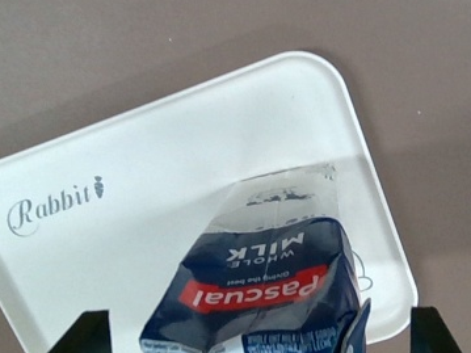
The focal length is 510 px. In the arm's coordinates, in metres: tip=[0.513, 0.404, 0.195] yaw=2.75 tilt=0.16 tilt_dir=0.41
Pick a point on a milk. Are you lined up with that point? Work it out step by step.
Milk: at (266, 319)
Where the gripper would land: (261, 316)
Offset right in the image ≈ 0.002 m
Offset up in the image ≈ -0.001 m
Image right, in the arm's axes = (cos(yaw), sin(yaw)) = (cos(2.75), sin(2.75)) = (-0.924, 0.382)
Image up, in the arm's axes = (-sin(yaw), cos(yaw)) = (-0.382, -0.924)
Move = offset right × image right + offset up × image up = 0.002 × (-0.924, 0.382) + (-0.001) × (-0.382, -0.924) = (-0.001, 0.002) m
Goal = tip + move = (0.513, 0.404) + (-0.001, 0.002) = (0.512, 0.406) m
Distance to move = √((-0.001)² + 0.002²) = 0.002 m
Lined up (within 0.02 m)? 0.002 < 0.02, so yes
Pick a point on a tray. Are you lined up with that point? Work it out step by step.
Tray: at (134, 196)
Where the gripper would land: (261, 316)
Offset right in the image ≈ -0.122 m
Offset up in the image ≈ -0.030 m, after correcting for the viewing angle (in raw pixels, the point is above the landing spot)
Image right, in the arm's axes = (cos(yaw), sin(yaw)) = (cos(2.75), sin(2.75)) = (-0.924, 0.382)
Image up, in the arm's axes = (-sin(yaw), cos(yaw)) = (-0.382, -0.924)
Move = offset right × image right + offset up × image up = -0.122 × (-0.924, 0.382) + (-0.030) × (-0.382, -0.924) = (0.124, -0.019) m
Goal = tip + move = (0.513, 0.404) + (0.124, -0.019) = (0.637, 0.385) m
Distance to move = √(0.124² + (-0.019)²) = 0.125 m
Lined up (within 0.02 m)? 0.125 ≥ 0.02, so no
